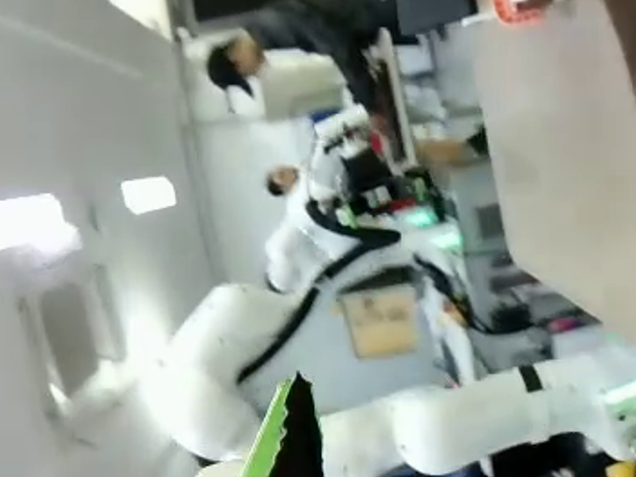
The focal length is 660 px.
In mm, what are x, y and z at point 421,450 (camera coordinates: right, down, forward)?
(137, 289, 856)

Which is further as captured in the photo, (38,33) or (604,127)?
(38,33)

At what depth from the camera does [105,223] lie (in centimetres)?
376.1

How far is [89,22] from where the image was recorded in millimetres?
4052

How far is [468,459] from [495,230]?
1566 millimetres

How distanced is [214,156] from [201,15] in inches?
52.27

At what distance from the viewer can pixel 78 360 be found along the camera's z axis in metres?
3.075

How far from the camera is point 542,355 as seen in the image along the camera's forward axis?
2.441 m

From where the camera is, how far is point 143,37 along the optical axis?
5121mm

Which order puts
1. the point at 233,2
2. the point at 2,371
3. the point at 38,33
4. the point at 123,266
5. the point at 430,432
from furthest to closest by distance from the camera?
the point at 233,2 > the point at 123,266 > the point at 38,33 > the point at 2,371 > the point at 430,432

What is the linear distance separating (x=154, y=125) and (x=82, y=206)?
1701mm

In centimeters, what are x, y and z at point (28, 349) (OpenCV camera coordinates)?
(-125.1, 49.1, 264.3)

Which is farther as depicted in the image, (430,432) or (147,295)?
(147,295)

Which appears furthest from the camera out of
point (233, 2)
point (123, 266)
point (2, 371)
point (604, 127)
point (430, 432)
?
point (233, 2)

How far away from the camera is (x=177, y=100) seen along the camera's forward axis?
18.438 ft

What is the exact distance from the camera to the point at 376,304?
321.2 centimetres

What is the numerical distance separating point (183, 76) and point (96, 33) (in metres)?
1.551

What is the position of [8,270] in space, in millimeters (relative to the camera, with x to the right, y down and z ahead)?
(-1331, 151, 2628)

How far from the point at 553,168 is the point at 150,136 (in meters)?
4.455

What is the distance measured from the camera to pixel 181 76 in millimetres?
5649

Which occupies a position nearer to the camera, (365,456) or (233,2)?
(365,456)

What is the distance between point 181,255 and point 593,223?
4573 millimetres

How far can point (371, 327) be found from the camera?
10.668 ft
